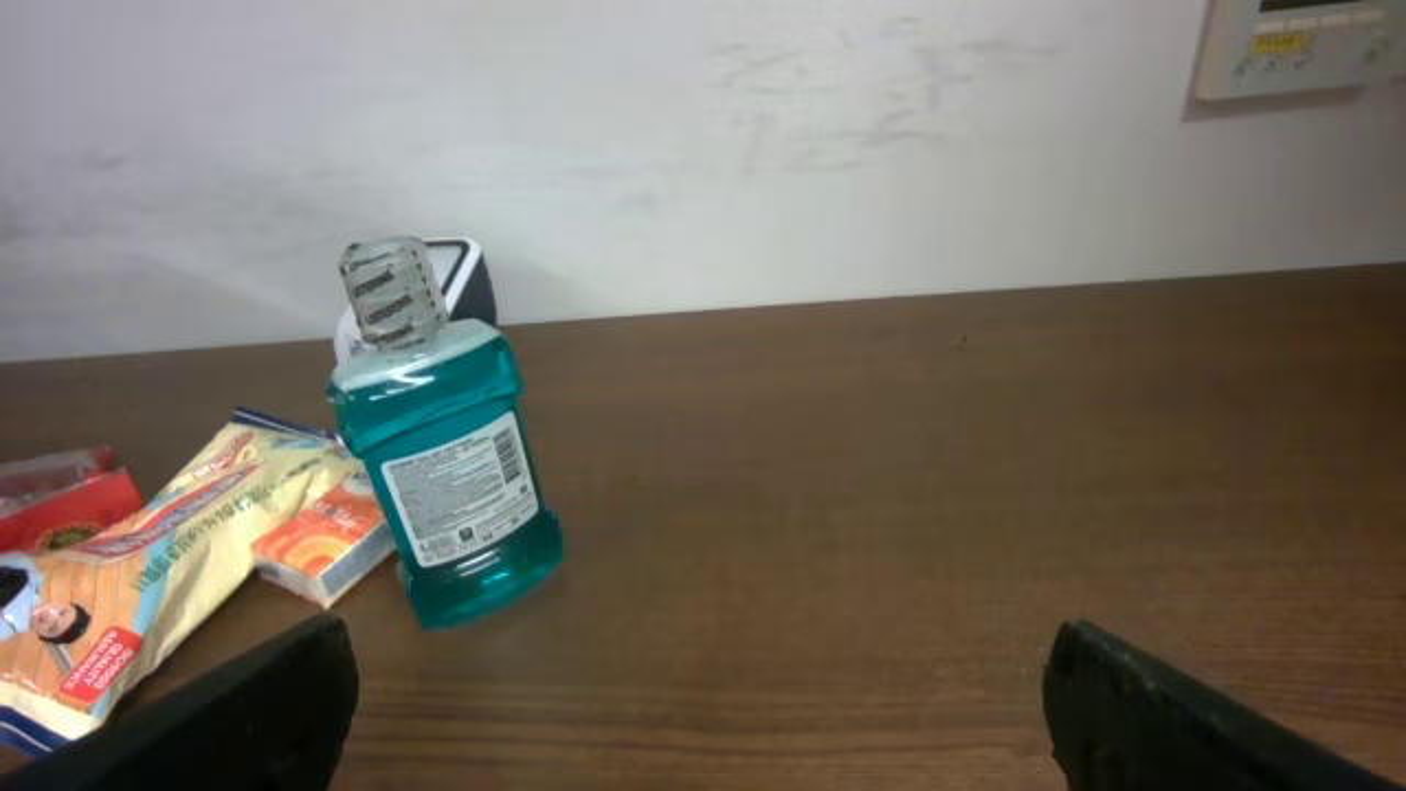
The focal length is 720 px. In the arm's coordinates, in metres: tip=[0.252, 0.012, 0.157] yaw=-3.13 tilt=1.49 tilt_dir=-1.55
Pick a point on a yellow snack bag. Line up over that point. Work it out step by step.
Yellow snack bag: at (104, 600)
Spot straight below the gripper: below the image
Offset right in the image ≈ -0.273 m
Offset up in the image ≈ 0.155 m
Image right, in the arm's axes = (cos(yaw), sin(yaw)) = (cos(-3.13), sin(-3.13)) = (-1.000, -0.012)
Image up, in the arm's axes = (-sin(yaw), cos(yaw)) = (0.012, -1.000)
Move = offset right · image right + offset up · image up = -0.273 · (-1.000, -0.012) + 0.155 · (0.012, -1.000) = (0.275, -0.152) m
Target = tip + move = (0.252, 0.012) + (0.275, -0.152) = (0.527, -0.140) m
Length of the move = √(0.275² + (-0.152)²) = 0.314 m
Lined up before the move (within 0.02 m)? 0.314 ≥ 0.02, so no
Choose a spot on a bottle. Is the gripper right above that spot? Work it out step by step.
Bottle: at (422, 394)
Spot straight below the gripper: below the image
Offset right in the image ≈ -0.115 m
Offset up in the image ≈ 0.176 m
Image right, in the arm's axes = (cos(yaw), sin(yaw)) = (cos(-3.13), sin(-3.13)) = (-1.000, -0.012)
Image up, in the arm's axes = (-sin(yaw), cos(yaw)) = (0.012, -1.000)
Move = offset right · image right + offset up · image up = -0.115 · (-1.000, -0.012) + 0.176 · (0.012, -1.000) = (0.117, -0.175) m
Target = tip + move = (0.252, 0.012) + (0.117, -0.175) = (0.369, -0.163) m
Length of the move = √(0.117² + (-0.175)²) = 0.211 m
Lined up (within 0.02 m)? 0.211 ≥ 0.02, so no
